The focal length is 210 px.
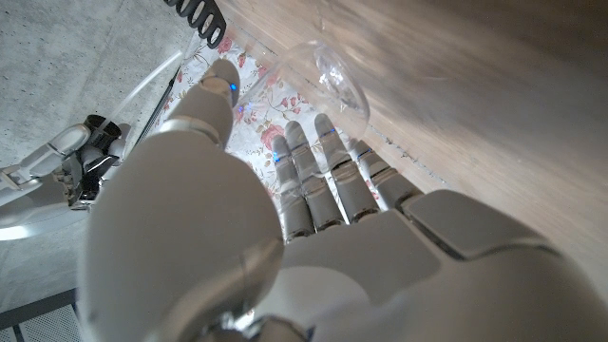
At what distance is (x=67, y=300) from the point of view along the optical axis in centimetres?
116.2

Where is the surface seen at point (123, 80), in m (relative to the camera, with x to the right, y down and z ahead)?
(-0.645, -0.326, 0.779)

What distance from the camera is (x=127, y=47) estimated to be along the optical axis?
727 mm

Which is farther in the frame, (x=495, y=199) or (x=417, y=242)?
(x=495, y=199)

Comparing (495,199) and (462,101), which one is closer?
(462,101)

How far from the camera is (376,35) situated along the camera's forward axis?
3.78 inches

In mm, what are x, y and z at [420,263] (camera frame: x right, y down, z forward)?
(31, 21, 54)

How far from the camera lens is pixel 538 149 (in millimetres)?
81

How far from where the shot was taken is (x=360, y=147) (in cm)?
13.8

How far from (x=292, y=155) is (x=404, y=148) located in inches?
6.87

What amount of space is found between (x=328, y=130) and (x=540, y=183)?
0.343ft

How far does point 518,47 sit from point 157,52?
1.036m

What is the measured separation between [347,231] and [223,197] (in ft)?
0.130

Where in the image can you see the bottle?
[323, 80]

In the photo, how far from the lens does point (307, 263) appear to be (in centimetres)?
6.1

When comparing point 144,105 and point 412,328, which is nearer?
point 412,328

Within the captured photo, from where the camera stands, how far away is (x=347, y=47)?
128mm

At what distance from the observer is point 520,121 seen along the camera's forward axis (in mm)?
75
